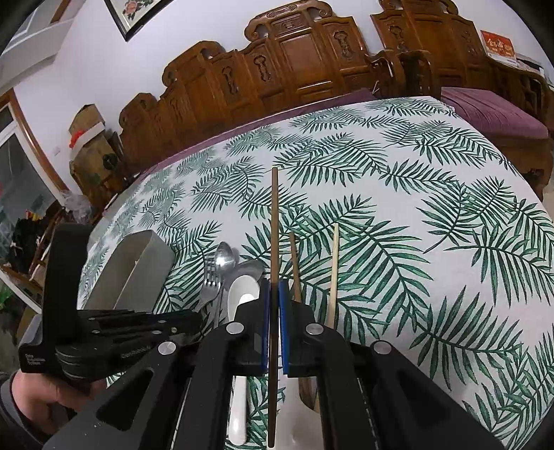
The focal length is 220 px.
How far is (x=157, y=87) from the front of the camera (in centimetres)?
124.2

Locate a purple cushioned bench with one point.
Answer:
(494, 111)

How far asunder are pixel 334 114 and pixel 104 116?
2.303 metres

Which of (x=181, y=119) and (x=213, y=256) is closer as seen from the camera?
(x=213, y=256)

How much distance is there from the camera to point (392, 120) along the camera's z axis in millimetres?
364

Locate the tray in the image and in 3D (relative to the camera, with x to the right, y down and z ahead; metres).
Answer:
(141, 266), at (-0.177, 0.053, 0.242)

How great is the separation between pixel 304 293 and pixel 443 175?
0.232 metres

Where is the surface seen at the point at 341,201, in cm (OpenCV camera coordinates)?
(7.8, -2.8, 25.5)

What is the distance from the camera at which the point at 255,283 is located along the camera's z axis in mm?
206

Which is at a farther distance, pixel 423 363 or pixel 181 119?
pixel 181 119

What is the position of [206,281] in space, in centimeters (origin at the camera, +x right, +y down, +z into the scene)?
(-8.4, 6.7, 24.5)

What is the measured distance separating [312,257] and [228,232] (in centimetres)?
13.5

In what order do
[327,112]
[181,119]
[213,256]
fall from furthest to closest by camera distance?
[181,119]
[327,112]
[213,256]

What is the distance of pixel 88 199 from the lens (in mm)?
1409

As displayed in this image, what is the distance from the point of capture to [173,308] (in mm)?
232

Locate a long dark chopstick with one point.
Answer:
(274, 224)

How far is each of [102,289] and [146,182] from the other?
651 millimetres

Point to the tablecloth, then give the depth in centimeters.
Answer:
(434, 213), 18.6 centimeters

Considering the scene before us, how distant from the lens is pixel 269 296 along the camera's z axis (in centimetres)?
10.5

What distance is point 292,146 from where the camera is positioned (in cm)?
42.5

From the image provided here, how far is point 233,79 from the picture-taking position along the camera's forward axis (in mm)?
1102
